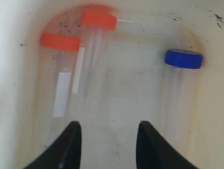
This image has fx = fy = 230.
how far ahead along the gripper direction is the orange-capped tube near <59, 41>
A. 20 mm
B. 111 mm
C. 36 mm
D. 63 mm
B
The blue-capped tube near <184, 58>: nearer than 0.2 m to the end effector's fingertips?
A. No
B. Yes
B
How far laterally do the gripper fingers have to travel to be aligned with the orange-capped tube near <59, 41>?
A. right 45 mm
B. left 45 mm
B
